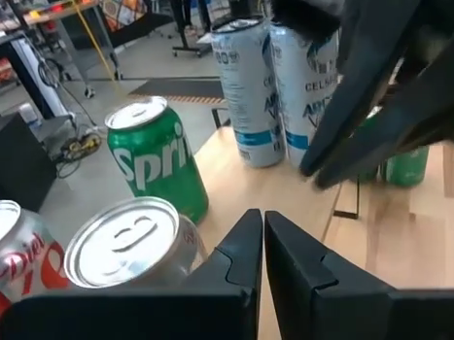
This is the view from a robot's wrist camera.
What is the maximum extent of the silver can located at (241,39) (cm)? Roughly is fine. 15
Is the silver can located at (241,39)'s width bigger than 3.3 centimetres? yes
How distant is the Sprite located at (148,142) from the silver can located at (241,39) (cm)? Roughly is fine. 12
